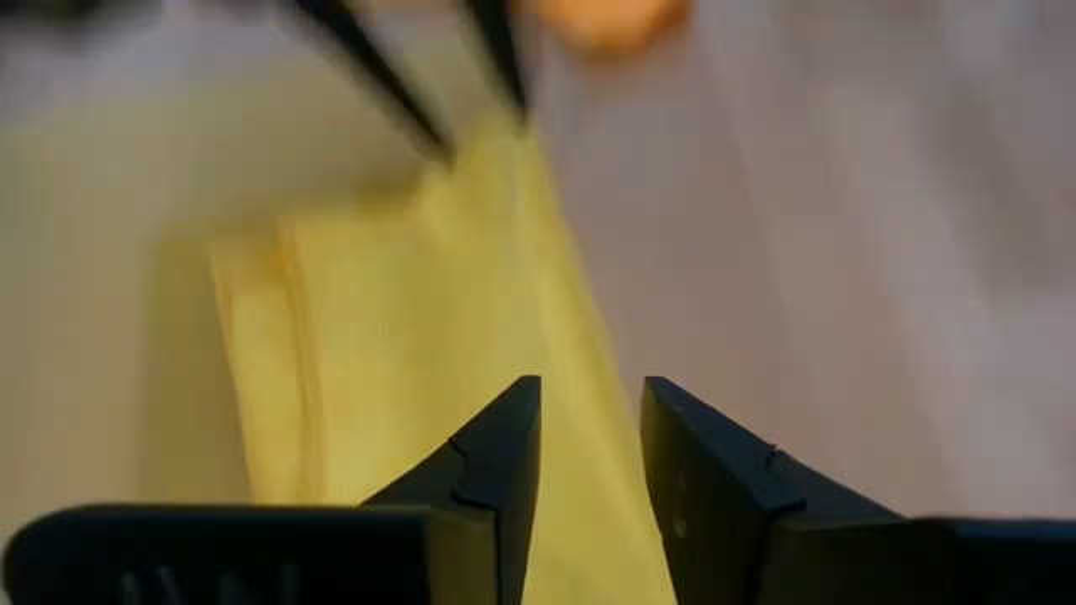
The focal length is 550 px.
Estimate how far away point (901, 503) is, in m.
0.213
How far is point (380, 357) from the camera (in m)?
0.229
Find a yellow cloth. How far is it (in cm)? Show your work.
Location: (409, 299)
Opposite edges: (249, 464), (609, 353)
Size in pixels = sqrt((609 - 249)^2 + (464 - 353)^2) = 377 px
Actual size ≈ 15.0 cm
Depth = focal length * actual size / size in pixels = 550 * 15.0 / 377 = 21.9 cm
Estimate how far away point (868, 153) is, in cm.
27.6
